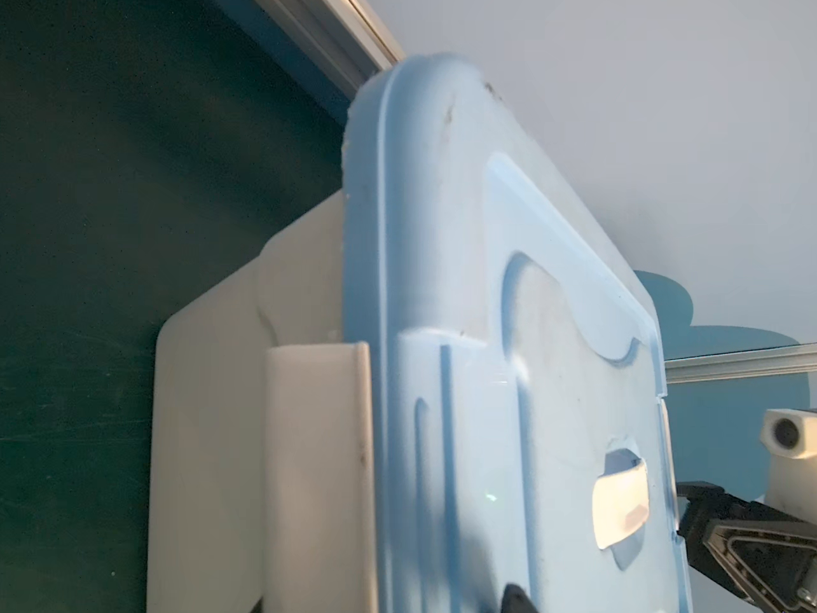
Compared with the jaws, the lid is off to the right.
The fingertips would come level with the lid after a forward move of 43mm.
